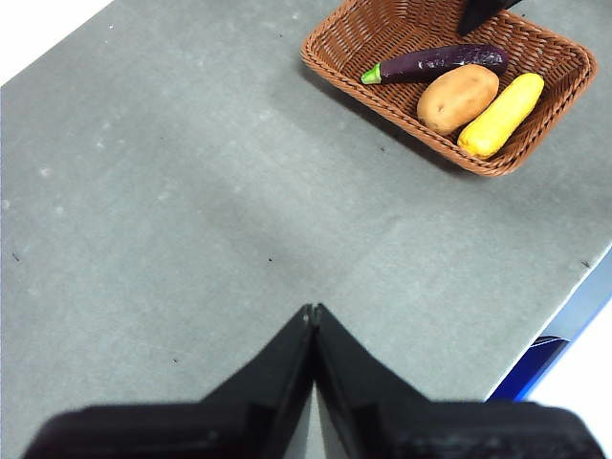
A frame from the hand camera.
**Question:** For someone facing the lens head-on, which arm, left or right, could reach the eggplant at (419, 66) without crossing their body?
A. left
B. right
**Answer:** A. left

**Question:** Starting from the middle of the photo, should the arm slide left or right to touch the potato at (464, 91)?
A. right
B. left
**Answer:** A. right

